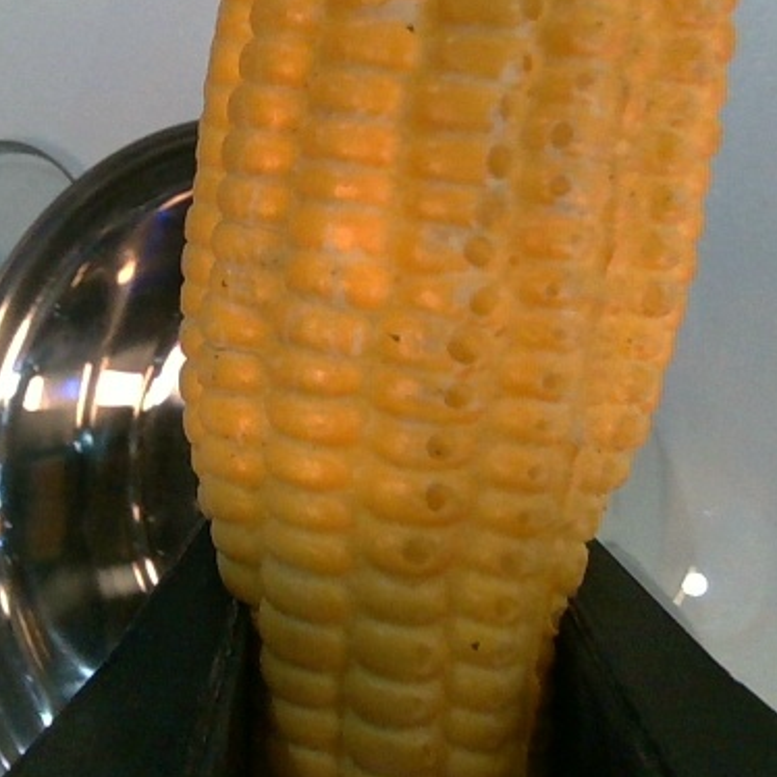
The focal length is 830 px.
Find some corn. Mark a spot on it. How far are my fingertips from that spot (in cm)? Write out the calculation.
Where the fingertips would meet: pixel (377, 482), depth ≈ 10.0 cm
Corn: pixel (470, 57), depth ≈ 6.3 cm
Forward = object depth − fingertip depth = 6.3 − 10.0 = -3.7 cm
Right of the fingertips ≈ 0.4 cm
Down from the fingertips ≈ -4.1 cm
Distance = √(forward² + right² + down²) = √((-3.7)² + 0.4² + (-4.1)²) = 5.5 cm
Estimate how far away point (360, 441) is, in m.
0.066
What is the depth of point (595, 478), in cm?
7.0
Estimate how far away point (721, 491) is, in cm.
29.5
